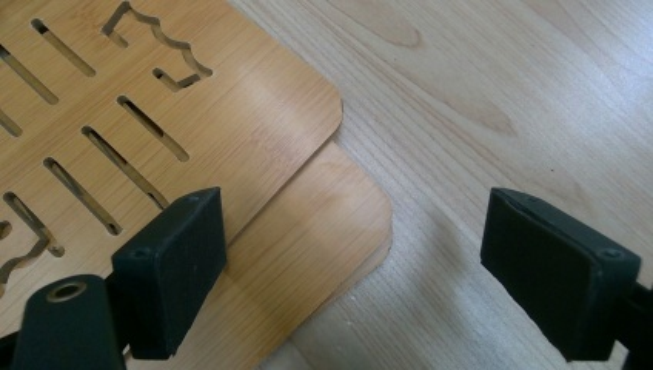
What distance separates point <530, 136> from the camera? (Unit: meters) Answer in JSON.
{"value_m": 0.126}
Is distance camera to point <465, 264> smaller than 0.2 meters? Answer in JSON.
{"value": true}
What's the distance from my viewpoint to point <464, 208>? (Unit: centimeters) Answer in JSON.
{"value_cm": 11.8}
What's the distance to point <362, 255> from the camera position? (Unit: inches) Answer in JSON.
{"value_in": 4.0}
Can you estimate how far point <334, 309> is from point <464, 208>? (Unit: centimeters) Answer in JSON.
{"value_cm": 5.7}
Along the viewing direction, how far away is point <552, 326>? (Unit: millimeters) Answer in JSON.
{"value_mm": 67}
